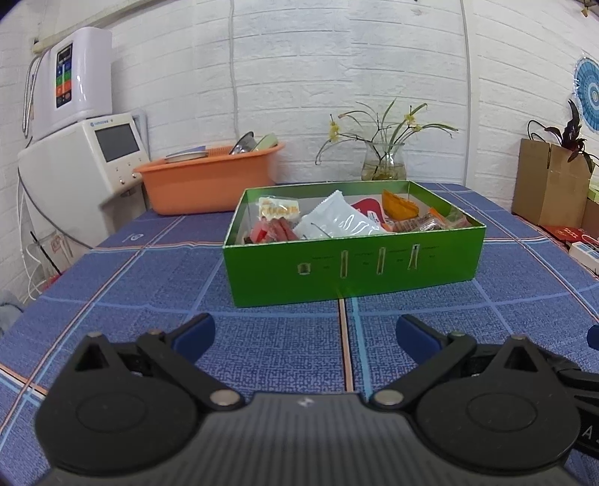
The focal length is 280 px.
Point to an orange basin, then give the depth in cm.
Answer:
[210, 180], 50.1 cm

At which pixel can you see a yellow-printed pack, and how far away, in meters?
[279, 209], 0.357 meters

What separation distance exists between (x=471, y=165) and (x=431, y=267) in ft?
2.037

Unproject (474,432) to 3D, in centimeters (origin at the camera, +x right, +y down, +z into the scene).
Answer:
(3.5, 3.9, 4.1)

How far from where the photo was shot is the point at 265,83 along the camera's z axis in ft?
2.119

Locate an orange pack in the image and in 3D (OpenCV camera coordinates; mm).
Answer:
[399,206], at (127, -59, 374)

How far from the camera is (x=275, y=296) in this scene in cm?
27.1

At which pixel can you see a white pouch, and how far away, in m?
[337, 222], 0.299 m

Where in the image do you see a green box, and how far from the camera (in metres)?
[352, 267], 0.265 metres

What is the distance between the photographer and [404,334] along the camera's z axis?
0.124 metres

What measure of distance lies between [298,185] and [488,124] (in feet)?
2.157

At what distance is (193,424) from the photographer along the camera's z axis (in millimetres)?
47

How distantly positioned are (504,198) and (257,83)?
2.751 feet

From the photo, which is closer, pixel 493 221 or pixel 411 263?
pixel 411 263

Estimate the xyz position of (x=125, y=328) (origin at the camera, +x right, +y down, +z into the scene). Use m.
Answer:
(-0.193, 0.084, 0.239)

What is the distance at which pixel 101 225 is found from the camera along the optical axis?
583 mm

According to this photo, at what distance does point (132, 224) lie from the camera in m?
0.534

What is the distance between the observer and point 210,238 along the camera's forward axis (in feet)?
1.425

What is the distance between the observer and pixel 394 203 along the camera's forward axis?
14.96 inches

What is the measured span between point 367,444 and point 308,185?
1.350 feet

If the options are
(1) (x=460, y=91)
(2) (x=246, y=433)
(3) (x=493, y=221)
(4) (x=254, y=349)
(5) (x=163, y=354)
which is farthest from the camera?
(1) (x=460, y=91)

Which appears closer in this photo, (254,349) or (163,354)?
(163,354)
